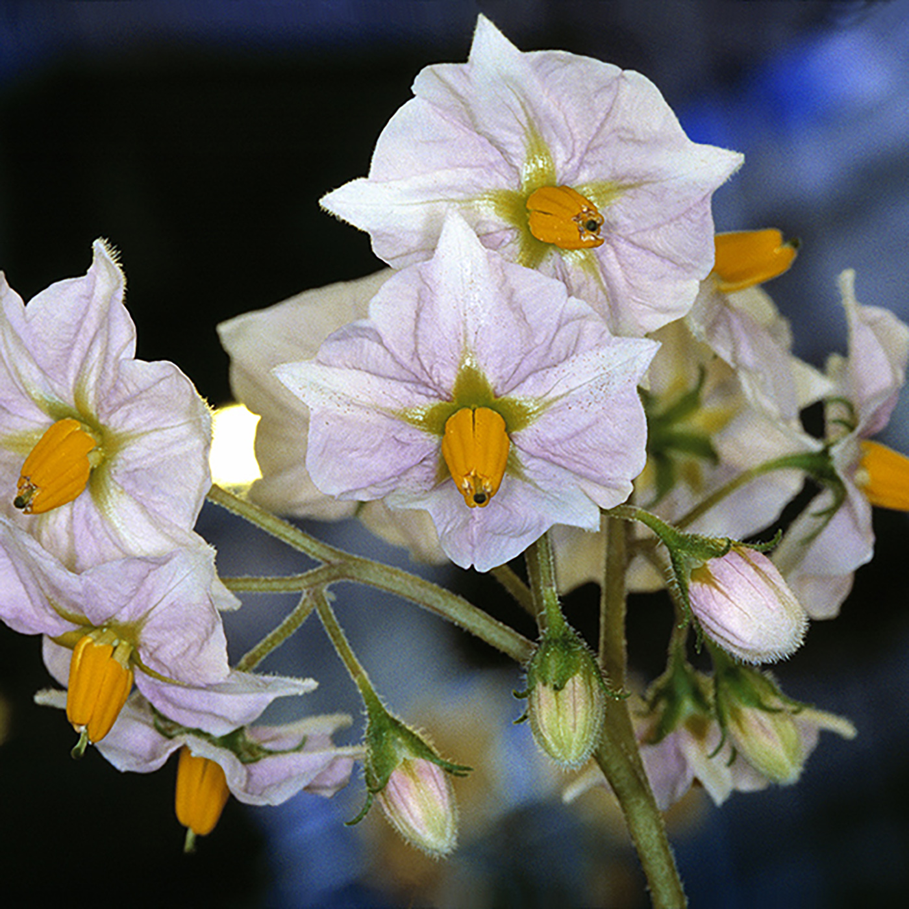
Looking at this photo, what's the depth of the pale lilac flower near x=547, y=150? Answer: about 13.3 cm
Give the depth of point x=567, y=320 relative to the camera. Answer: about 12.5 cm
How far from the camera would you say the yellow anther cone near x=98, y=684 is? Answer: about 12.9 cm
How much distance separates the camera from the green stem near x=624, y=738? Answer: about 14.4 cm
i need the depth for the flower bud near x=410, y=783 Answer: about 13.7 cm
How far does point x=567, y=320 sit from the green stem near x=624, y=738? Answer: about 4.0 cm
